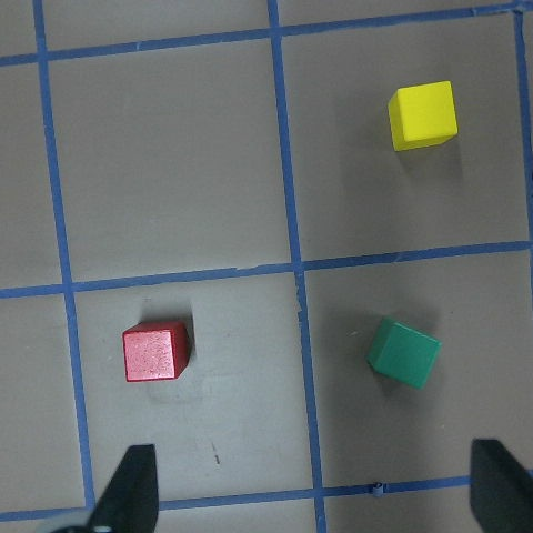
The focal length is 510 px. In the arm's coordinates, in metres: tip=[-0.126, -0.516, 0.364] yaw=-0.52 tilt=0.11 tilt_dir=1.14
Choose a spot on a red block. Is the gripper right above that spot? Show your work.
Red block: pixel (157, 347)
Going straight down, the gripper lands at: (288, 321)
Gap right in the picture: about -0.124 m
Gap up in the picture: about -0.015 m
Picture right, in the arm's axes = (cos(yaw), sin(yaw)) = (cos(-0.52), sin(-0.52)) = (0.868, -0.497)
Picture up, in the arm's axes = (-sin(yaw), cos(yaw)) = (0.497, 0.868)
Move = gap right * picture right + gap up * picture up = -0.124 * (0.868, -0.497) + (-0.015) * (0.497, 0.868) = (-0.115, 0.049) m
New position = tip + move = (-0.126, -0.516) + (-0.115, 0.049) = (-0.241, -0.467) m
Length of the move = sqrt((-0.115)^2 + 0.049^2) = 0.125 m
Lined up (within 0.02 m)? 0.125 >= 0.02, so no
